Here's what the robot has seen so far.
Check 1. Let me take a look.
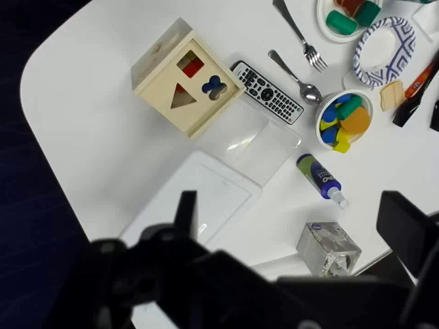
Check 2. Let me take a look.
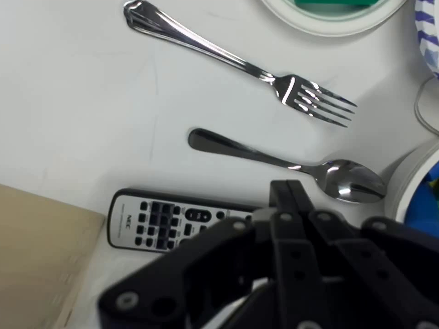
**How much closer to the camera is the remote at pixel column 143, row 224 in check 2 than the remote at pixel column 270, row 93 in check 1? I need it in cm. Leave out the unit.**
47.3

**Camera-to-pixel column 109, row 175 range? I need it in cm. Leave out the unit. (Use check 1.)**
77.1

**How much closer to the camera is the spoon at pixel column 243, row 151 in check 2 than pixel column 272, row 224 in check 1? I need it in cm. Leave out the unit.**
69.2

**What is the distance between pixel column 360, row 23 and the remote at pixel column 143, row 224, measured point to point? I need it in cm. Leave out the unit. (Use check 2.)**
22.3

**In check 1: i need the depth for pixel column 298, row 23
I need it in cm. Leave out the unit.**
69.1

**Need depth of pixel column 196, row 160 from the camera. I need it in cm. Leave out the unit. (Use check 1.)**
66.4

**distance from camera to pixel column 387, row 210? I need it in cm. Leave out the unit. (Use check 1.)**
15.0

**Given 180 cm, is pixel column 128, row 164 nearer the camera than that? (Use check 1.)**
yes

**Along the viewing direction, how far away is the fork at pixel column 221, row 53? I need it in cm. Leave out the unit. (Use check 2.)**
25.5

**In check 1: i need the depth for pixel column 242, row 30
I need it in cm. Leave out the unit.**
67.4

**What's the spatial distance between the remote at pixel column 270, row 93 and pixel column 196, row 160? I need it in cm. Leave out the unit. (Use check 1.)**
22.7

